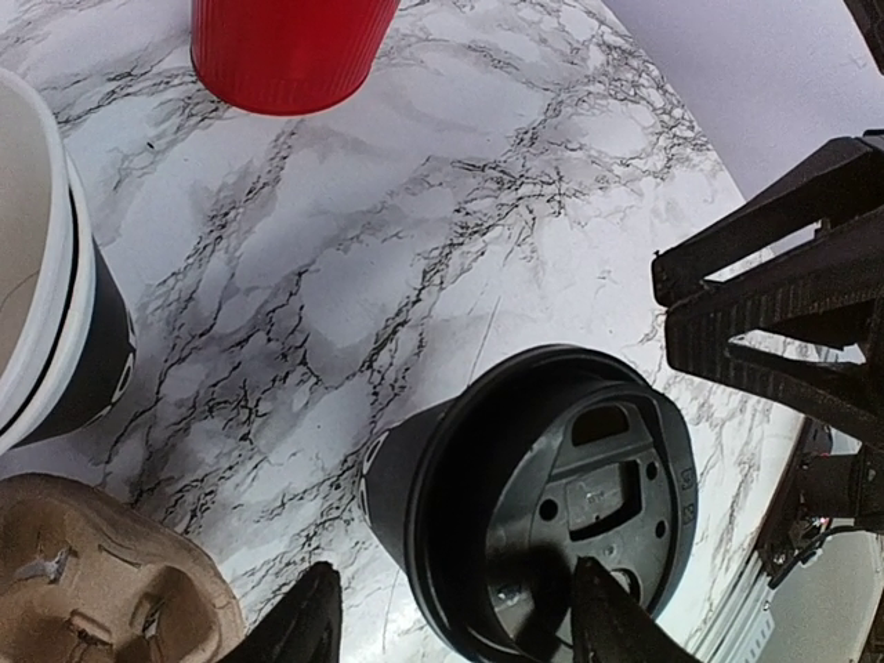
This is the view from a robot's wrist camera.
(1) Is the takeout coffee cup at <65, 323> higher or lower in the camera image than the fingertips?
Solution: higher
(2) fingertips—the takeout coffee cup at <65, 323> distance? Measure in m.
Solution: 0.097m
